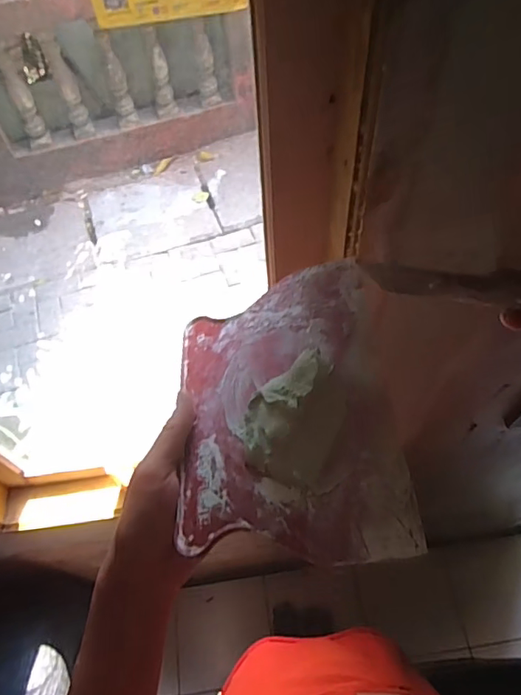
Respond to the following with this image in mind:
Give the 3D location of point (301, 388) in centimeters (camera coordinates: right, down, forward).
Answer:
(2.4, 2.4, 29.8)

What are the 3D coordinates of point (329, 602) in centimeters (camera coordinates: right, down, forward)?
(22.7, 84.0, 164.2)

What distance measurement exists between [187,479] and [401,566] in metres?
1.602

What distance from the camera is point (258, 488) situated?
295mm

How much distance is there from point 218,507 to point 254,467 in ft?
0.107

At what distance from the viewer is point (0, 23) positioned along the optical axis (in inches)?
84.27

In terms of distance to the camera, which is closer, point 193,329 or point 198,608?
point 193,329

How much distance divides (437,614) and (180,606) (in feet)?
2.803

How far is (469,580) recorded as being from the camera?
170.1 centimetres

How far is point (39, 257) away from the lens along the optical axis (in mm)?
2484

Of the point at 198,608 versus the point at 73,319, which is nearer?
the point at 198,608

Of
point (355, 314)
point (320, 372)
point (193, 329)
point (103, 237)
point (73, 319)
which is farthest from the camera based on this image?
point (103, 237)

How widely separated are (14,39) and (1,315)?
3.952 feet

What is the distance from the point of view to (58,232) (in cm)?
256.6

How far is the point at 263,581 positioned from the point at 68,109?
7.684ft

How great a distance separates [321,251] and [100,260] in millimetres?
2156

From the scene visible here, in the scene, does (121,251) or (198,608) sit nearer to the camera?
(198,608)

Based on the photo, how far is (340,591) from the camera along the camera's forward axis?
1653mm

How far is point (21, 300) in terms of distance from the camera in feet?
7.663

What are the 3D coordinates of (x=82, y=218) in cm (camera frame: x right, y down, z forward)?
(-92.5, -67.2, 262.0)

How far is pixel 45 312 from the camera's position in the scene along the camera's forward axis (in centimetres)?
229.5

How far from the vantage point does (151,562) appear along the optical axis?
30.9cm

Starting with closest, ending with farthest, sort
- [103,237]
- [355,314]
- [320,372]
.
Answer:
[320,372], [355,314], [103,237]
